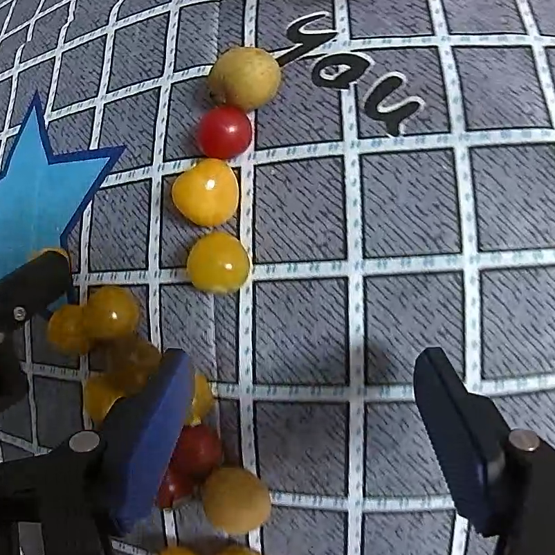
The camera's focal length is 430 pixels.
Grasp planning: width of the red tomato at pixel (226, 127)? -> approximately 0.8 inches
Could you estimate how far the red tomato at pixel (226, 127) is from the camera? -> approximately 5.7 inches
